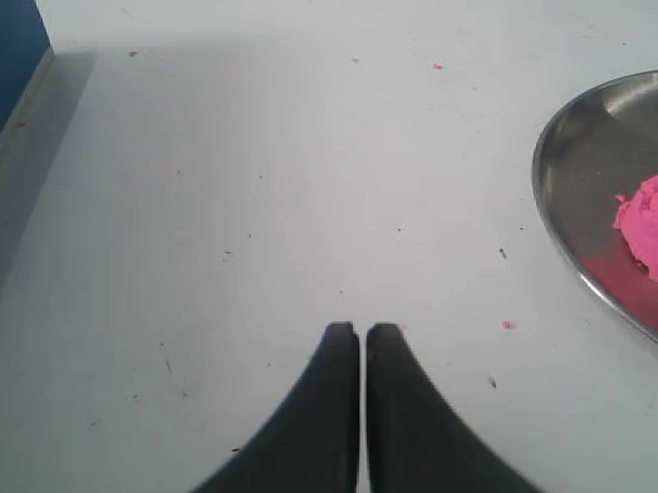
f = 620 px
From this vantage point, how far off is the spot at pixel (x=317, y=415)? (in inches) Roughly is fine. Leave out the unit.
3
What is the distance between the camera and the plate at pixel (x=583, y=129)? (in inches) Roughly is fine. Leave out the unit.
15
What's the camera depth reading for the spot at pixel (x=246, y=82)? (in inches) Roughly is fine. Leave out the unit.
18
Depth ordering question: the spot at pixel (x=462, y=104) in front of the spot at pixel (x=634, y=400) relative to the camera?
no
What's the z-distance of the spot at pixel (x=70, y=341) from the camera? (in inches) Roughly is fine. Leave out the unit.
11
